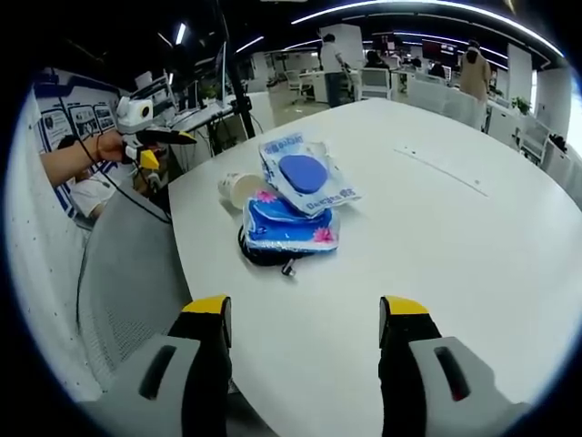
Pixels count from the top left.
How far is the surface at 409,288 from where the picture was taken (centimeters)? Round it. 21 cm.
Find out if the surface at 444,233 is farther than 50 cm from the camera Nope.
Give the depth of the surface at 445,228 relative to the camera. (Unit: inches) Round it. 10 in.
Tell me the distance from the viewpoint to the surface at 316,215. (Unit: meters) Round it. 0.28 m.
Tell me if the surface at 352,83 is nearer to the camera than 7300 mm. Yep.
